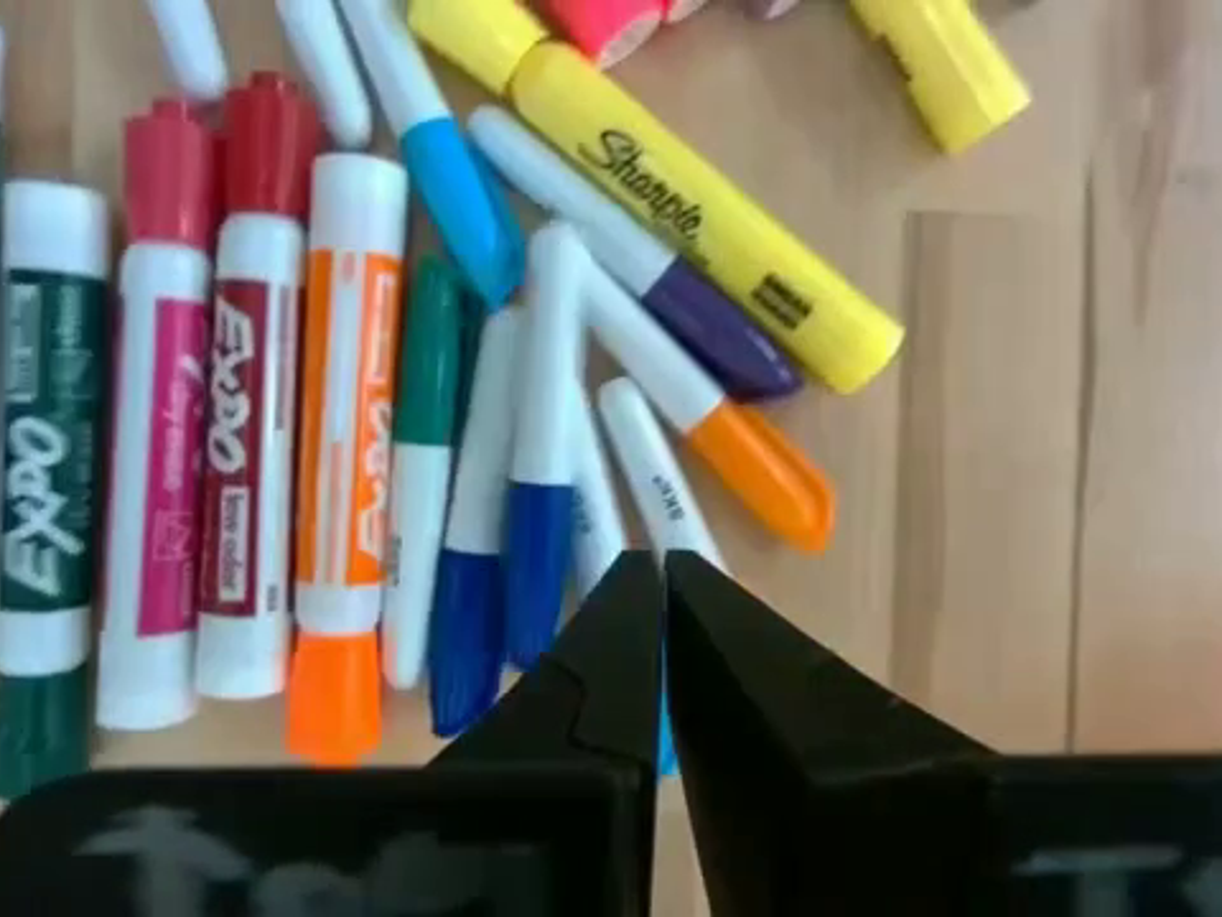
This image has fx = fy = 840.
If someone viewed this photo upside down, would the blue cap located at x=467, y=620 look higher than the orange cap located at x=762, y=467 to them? yes
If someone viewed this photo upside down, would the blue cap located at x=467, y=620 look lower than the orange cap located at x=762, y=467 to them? no
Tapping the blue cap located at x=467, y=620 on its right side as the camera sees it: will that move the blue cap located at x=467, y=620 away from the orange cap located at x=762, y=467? yes
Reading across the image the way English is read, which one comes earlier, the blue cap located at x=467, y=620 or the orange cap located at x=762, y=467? the blue cap
